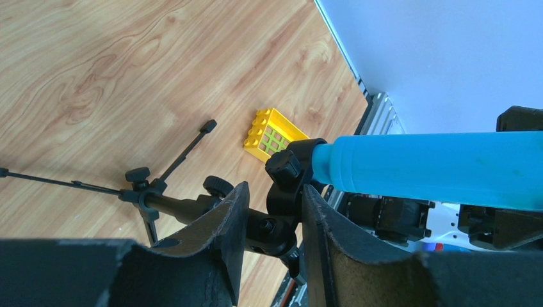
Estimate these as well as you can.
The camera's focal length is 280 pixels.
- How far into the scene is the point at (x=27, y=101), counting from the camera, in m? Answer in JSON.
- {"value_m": 0.233}
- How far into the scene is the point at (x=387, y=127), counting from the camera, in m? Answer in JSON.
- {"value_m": 0.686}
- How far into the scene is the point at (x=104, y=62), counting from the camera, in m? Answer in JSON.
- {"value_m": 0.272}
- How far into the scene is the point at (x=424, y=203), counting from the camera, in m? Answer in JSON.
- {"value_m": 0.447}
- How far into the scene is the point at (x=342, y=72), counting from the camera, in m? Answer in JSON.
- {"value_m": 0.561}
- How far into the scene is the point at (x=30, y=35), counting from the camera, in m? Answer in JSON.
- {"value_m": 0.235}
